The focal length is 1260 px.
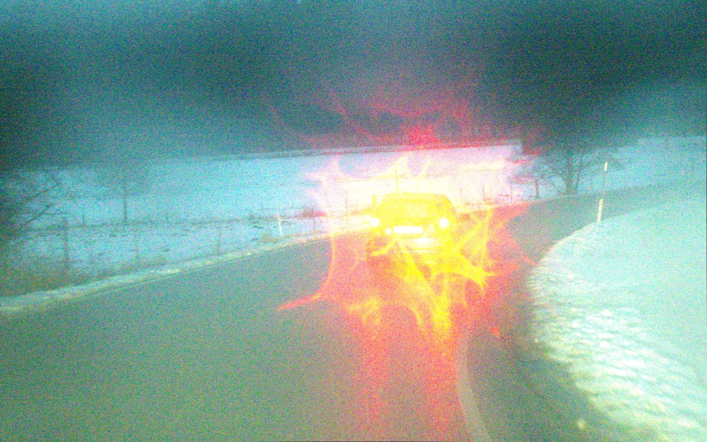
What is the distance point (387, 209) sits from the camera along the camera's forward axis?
22787mm

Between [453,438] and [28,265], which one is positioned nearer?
[453,438]

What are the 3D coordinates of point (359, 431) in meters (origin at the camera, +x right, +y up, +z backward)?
(0.06, -1.43, -8.42)

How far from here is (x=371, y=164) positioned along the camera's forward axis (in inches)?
887

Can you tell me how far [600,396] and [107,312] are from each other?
8082mm

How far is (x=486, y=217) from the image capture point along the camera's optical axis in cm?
2258

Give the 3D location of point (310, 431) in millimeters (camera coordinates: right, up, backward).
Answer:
(-260, -1384, -8175)

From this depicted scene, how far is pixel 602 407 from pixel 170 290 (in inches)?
426

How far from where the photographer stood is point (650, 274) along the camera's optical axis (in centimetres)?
2252

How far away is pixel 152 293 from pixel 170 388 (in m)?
9.02

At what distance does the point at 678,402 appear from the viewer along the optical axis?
9430 millimetres

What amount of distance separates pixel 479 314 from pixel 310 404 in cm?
768

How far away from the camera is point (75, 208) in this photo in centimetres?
2630

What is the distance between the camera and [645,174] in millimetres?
44936

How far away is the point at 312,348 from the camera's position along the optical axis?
12768mm

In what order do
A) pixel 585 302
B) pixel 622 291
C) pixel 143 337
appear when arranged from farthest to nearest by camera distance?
pixel 622 291
pixel 585 302
pixel 143 337

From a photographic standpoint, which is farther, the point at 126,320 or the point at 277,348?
the point at 126,320

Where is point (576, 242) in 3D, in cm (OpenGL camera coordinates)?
(613, -69, -3430)

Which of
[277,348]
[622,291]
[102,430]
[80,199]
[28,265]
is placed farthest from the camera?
[80,199]

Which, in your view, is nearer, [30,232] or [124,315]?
[124,315]

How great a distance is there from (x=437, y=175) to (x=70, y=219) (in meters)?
7.42

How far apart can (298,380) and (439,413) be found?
1758 millimetres

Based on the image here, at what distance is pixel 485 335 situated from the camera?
14.1m
